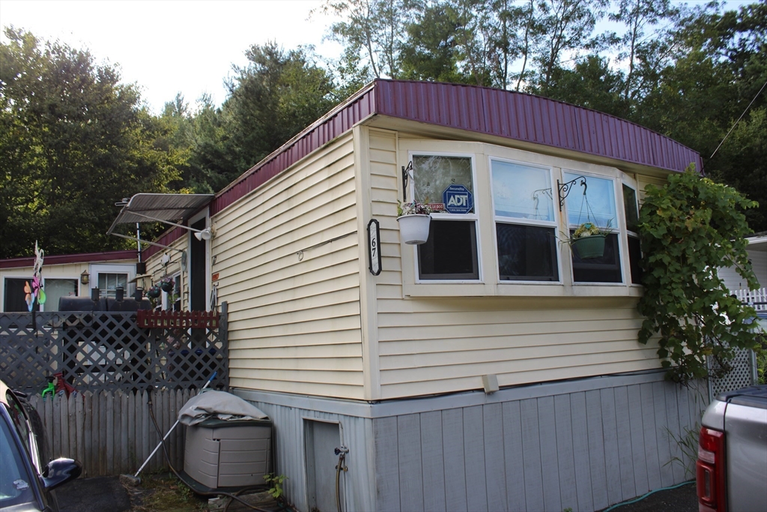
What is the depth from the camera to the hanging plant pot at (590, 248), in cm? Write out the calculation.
Edges: (571, 246), (604, 246)
Real span across the view ≈ 33.9 cm
Apparent span = 604 − 571 = 33 px
Focal length ≈ 610 px
Depth = focal length × real span ÷ apparent span = 610 × 33.9 ÷ 33 = 626.6 cm
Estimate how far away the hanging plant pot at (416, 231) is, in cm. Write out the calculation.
Edges: (397, 219), (431, 219)
Real span across the view ≈ 28.5 cm
Apparent span = 431 − 397 = 34 px
Depth = focal length × real span ÷ apparent span = 610 × 28.5 ÷ 34 = 511.3 cm
